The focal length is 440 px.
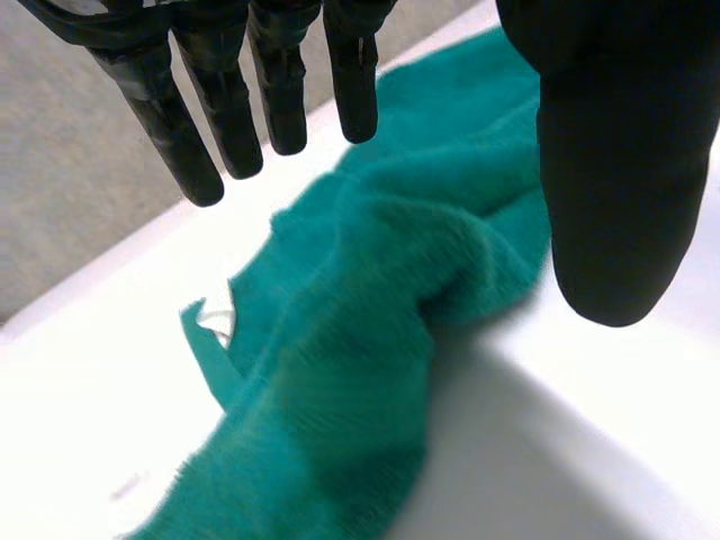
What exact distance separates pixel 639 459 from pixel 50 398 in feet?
1.479

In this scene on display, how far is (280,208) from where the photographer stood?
500mm

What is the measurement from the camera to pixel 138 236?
68.7cm

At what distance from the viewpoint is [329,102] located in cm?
76.7

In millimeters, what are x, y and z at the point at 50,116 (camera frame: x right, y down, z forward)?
(-446, -226, 627)

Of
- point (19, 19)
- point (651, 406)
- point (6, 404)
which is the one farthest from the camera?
point (19, 19)

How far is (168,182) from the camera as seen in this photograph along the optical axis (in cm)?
72.1

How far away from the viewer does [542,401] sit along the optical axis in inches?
8.99

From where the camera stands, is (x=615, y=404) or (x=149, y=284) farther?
(x=149, y=284)

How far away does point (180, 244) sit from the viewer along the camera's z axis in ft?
1.842

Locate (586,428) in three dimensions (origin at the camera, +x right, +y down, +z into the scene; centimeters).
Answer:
(10.9, 7.5, 21.2)

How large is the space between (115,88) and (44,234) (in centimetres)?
24.9

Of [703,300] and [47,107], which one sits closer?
[703,300]

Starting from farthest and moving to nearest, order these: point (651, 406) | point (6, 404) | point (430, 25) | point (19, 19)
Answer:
point (430, 25) > point (19, 19) > point (6, 404) > point (651, 406)

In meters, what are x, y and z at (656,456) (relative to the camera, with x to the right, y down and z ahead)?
(0.131, 0.081, 0.193)

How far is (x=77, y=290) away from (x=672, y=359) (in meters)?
0.686

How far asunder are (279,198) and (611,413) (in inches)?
16.19

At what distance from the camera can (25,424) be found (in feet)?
1.238

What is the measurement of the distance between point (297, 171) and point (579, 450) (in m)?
0.461

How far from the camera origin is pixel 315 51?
74.3 centimetres

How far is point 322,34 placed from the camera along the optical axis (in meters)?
0.737

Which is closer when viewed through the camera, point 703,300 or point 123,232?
point 703,300

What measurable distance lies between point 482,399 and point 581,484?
0.061 meters
